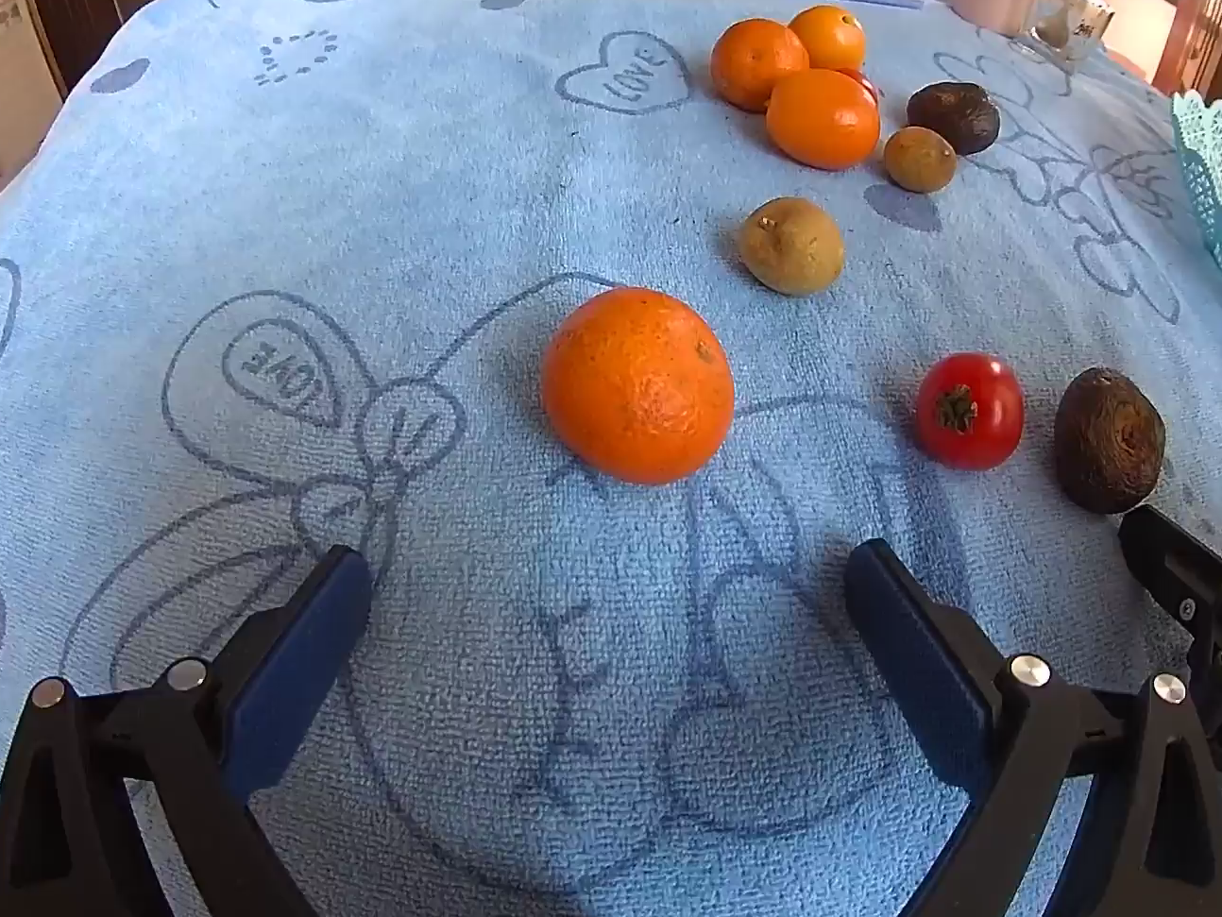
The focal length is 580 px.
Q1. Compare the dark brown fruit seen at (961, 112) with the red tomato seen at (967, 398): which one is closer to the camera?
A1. That would be the red tomato.

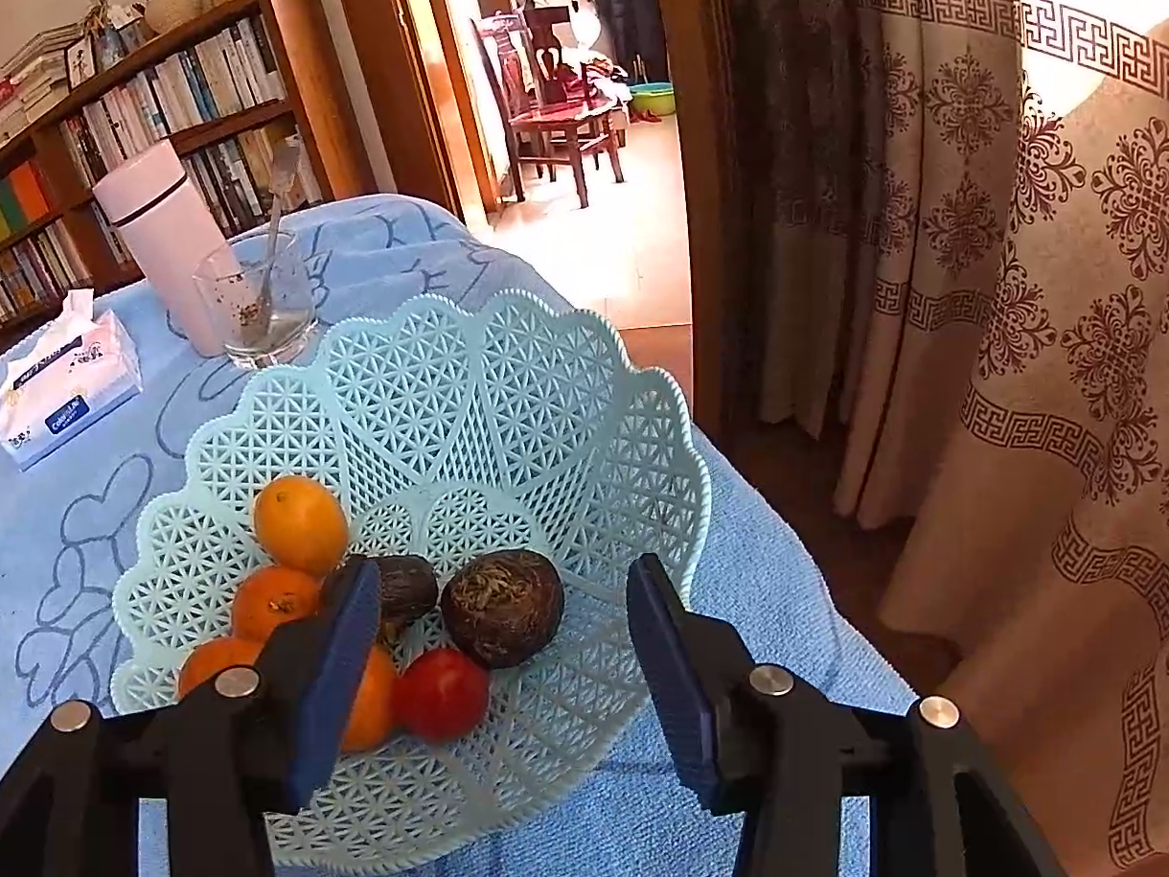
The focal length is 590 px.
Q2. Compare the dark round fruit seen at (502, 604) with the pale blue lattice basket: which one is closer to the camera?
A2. That would be the dark round fruit.

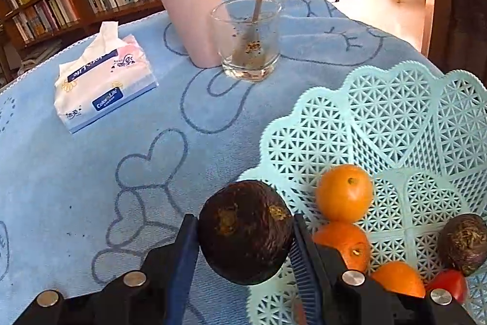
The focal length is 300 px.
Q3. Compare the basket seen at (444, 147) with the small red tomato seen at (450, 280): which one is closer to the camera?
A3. That would be the small red tomato.

